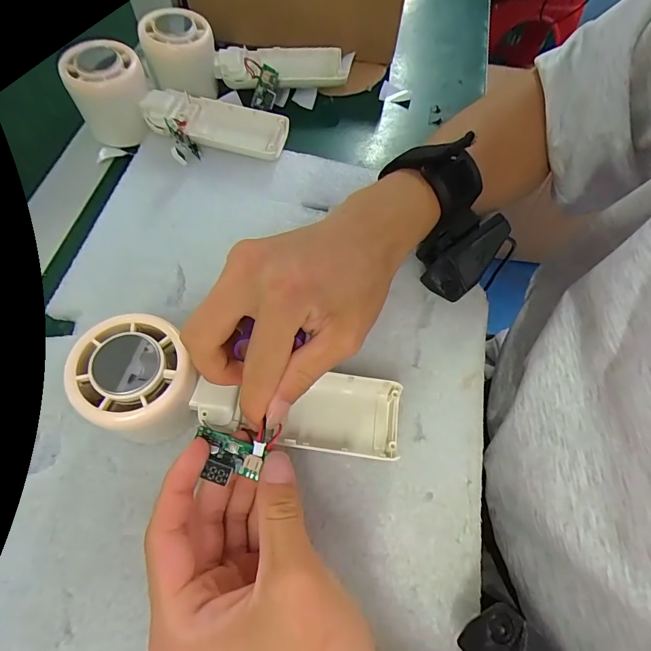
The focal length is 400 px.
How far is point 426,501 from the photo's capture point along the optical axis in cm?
21.6

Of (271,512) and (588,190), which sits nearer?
(271,512)

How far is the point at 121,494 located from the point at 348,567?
0.410ft

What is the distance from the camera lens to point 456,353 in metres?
0.254

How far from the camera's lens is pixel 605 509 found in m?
0.193

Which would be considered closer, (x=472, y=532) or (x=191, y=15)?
(x=472, y=532)

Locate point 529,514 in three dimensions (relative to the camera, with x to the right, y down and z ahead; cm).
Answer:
(11.2, 10.5, 21.9)

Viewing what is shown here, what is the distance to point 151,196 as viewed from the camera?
297 mm

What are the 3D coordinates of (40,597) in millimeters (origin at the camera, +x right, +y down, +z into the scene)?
(-136, 130, 190)

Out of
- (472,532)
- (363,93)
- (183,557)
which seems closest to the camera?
(183,557)

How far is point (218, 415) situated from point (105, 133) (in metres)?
0.261

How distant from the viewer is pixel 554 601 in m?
0.211

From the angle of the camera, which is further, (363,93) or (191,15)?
(363,93)

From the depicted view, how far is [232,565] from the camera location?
18.0 cm

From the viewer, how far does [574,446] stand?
21.6cm

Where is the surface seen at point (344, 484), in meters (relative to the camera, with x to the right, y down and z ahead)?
(0.010, 0.088, 0.219)

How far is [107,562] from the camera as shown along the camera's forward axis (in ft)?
0.648

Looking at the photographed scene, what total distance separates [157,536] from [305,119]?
34.1 cm

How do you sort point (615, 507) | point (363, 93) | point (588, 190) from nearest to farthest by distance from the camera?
point (615, 507), point (588, 190), point (363, 93)

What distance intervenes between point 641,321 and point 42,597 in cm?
31.9

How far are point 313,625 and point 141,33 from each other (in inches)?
15.52

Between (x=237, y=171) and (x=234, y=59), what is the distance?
104 mm

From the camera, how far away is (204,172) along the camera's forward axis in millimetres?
309
